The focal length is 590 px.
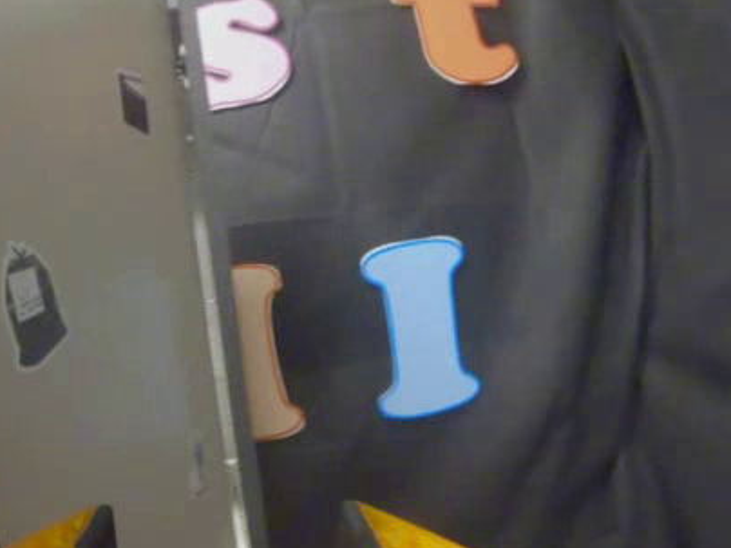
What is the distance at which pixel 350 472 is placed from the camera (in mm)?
957

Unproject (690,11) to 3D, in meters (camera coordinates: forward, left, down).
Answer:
(0.798, -0.582, -0.490)

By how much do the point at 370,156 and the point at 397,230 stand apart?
0.142 metres

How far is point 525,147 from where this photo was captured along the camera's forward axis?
3.132 feet

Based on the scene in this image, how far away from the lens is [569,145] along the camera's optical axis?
948 mm

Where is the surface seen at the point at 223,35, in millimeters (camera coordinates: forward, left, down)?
(914, 222, -469)

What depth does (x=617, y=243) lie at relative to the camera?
96.5 centimetres

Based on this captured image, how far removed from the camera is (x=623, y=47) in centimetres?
95.6

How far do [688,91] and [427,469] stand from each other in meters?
0.848

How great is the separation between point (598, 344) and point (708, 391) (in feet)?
0.736

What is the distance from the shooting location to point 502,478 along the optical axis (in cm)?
95.3

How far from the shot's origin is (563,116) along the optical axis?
950mm

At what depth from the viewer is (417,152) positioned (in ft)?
3.089

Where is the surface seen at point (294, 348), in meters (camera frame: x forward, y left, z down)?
(0.948, 0.113, 0.138)

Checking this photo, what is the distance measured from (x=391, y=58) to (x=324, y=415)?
2.252 ft

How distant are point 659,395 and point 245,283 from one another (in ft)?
2.464

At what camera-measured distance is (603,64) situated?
95.2 cm

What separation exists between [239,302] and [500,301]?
0.426 meters
